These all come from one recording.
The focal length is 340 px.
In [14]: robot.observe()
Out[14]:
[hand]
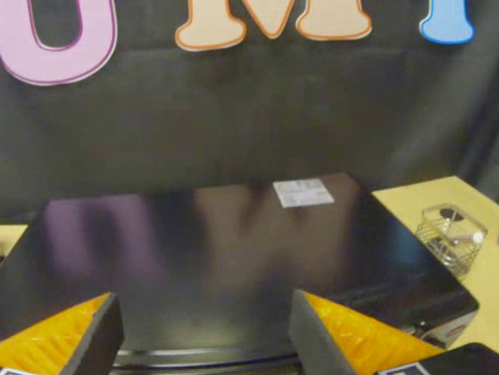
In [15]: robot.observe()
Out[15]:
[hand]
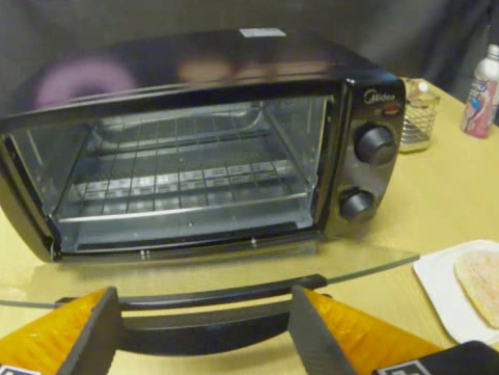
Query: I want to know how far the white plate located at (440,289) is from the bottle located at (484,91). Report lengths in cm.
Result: 41.8 cm
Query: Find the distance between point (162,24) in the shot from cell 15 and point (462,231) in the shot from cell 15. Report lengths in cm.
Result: 65.7 cm
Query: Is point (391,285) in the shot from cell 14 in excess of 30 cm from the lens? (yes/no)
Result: no
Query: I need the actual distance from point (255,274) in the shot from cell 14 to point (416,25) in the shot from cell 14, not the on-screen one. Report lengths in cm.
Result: 61.2 cm
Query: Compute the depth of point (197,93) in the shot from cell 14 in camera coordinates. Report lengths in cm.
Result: 55.0 cm
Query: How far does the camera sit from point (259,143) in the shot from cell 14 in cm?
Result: 61.3 cm
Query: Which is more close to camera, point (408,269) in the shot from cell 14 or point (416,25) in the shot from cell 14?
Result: point (408,269) in the shot from cell 14
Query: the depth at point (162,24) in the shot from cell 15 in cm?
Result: 59.1 cm
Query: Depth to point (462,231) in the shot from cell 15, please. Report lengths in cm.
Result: 35.1 cm
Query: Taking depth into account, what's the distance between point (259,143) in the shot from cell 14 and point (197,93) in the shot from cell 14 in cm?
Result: 15.2 cm
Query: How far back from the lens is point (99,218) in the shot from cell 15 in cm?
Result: 29.7 cm
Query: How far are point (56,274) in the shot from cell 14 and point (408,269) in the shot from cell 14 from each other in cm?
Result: 24.3 cm
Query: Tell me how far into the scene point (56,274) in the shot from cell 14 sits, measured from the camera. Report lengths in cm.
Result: 20.8 cm
